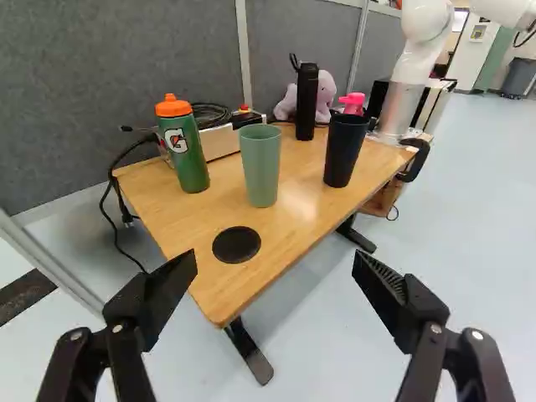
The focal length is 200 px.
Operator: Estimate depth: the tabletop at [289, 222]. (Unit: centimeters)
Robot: Depth: 43.3 centimeters.
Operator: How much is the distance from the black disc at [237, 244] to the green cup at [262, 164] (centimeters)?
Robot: Close to 16.3 centimeters.
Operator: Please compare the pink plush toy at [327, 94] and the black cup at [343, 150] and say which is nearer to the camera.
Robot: the black cup
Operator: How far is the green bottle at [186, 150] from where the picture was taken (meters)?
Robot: Maybe 0.438 meters.
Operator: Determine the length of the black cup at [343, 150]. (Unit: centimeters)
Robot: I'd put the black cup at [343, 150] at 18.0 centimeters.
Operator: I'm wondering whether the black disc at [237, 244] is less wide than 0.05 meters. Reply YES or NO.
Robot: NO
